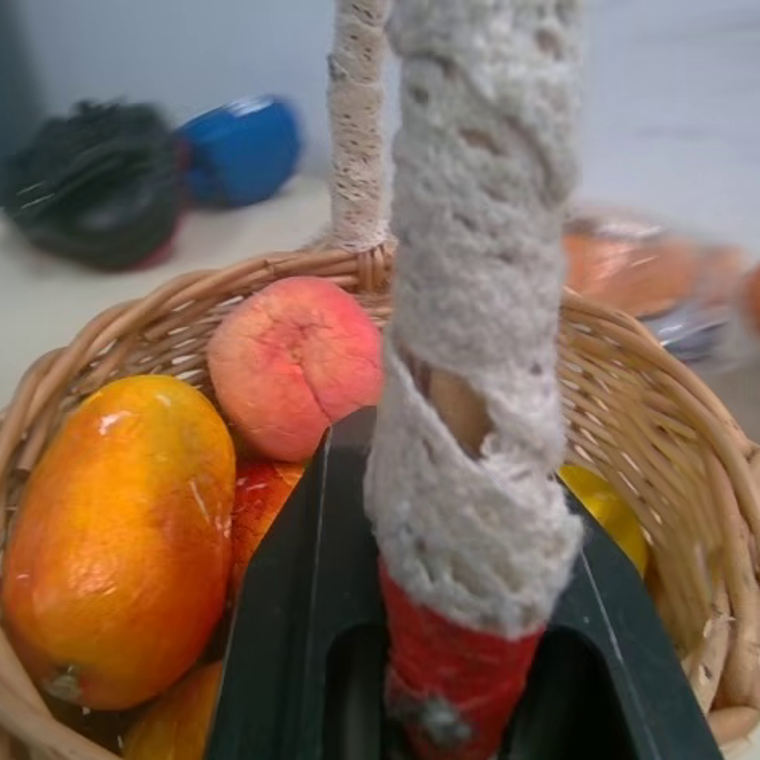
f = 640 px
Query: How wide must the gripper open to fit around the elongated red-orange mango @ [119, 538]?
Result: 5.7 cm, roughly.
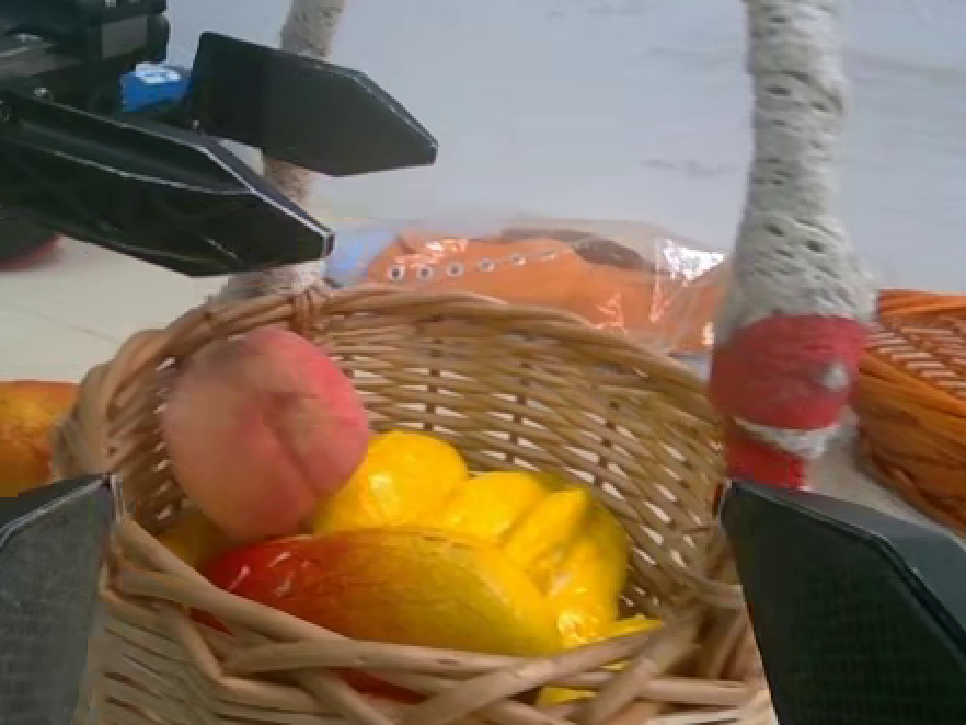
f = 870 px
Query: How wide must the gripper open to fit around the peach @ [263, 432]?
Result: 6.1 cm, roughly.
